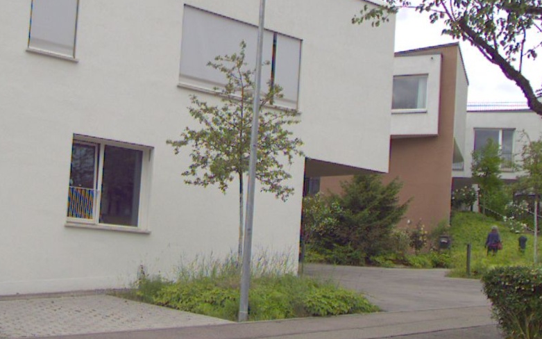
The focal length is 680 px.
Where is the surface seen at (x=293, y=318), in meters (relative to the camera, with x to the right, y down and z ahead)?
(0.30, 2.20, 10.69)

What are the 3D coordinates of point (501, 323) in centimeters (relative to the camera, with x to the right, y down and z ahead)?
(248, 166, 826)

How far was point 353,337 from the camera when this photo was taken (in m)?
9.40

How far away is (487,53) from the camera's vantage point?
8.65 meters

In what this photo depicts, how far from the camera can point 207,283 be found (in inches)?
480

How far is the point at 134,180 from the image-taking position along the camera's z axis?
1572cm

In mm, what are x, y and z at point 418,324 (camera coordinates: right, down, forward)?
(2123, 2243, 10855)

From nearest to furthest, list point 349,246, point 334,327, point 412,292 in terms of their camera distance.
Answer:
point 334,327
point 412,292
point 349,246

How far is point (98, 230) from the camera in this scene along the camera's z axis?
14.4m

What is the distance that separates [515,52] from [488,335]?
12.0ft

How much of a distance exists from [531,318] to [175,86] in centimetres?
992

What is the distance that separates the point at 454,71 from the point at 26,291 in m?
26.5

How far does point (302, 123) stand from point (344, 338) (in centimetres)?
1011

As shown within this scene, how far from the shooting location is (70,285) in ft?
45.4

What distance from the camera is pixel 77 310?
1052cm

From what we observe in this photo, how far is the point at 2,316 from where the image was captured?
9.39 metres

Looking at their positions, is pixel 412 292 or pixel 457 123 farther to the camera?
pixel 457 123

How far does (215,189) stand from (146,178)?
197 cm

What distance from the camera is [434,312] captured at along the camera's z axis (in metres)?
12.0

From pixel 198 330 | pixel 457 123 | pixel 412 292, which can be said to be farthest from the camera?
pixel 457 123

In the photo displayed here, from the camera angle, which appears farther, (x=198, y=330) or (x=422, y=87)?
(x=422, y=87)

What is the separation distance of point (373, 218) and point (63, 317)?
20235mm

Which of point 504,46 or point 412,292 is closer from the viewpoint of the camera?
point 504,46
